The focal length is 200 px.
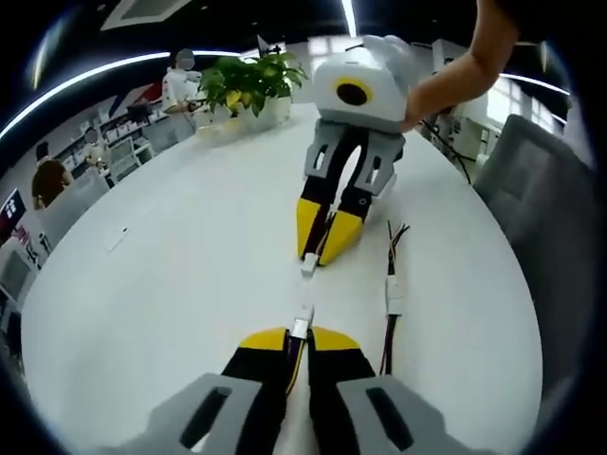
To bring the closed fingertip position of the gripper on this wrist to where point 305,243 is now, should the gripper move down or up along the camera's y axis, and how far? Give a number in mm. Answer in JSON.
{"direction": "up", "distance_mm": 44}

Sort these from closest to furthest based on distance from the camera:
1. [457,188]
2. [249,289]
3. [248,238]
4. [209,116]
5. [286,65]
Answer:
[249,289] → [248,238] → [457,188] → [286,65] → [209,116]

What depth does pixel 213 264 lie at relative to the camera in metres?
0.181

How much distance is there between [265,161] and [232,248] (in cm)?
24.5

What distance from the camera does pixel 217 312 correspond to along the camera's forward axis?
141 mm

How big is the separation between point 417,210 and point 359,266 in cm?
11.8

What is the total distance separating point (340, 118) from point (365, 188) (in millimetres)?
67

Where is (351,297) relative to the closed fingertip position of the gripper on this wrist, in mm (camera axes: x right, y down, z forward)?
(40, -4, 18)

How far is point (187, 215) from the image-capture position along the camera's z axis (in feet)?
0.852

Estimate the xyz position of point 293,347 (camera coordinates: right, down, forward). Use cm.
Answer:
(-0.5, 7.0, 11.1)

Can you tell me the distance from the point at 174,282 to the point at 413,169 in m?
0.392

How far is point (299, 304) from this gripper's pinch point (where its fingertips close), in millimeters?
18

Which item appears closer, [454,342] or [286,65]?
[454,342]

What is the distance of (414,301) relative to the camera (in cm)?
12.9

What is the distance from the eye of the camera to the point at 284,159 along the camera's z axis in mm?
376

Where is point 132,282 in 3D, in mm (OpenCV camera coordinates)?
(-200, 55, 168)

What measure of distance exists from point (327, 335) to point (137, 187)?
65.9cm

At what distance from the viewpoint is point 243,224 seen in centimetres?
22.6

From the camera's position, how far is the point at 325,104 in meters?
0.139

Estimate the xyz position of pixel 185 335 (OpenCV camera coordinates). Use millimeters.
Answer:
(-92, 79, 125)

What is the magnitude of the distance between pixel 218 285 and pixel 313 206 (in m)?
0.107

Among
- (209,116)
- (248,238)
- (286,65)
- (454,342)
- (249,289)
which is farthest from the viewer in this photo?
(209,116)

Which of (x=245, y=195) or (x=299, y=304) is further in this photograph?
(x=245, y=195)

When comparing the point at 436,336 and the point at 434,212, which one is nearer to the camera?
the point at 436,336

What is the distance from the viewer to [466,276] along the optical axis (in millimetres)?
135

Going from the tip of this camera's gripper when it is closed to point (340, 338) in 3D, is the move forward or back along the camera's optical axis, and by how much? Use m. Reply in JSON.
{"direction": "back", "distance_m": 0.036}

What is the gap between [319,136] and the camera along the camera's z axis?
0.552ft
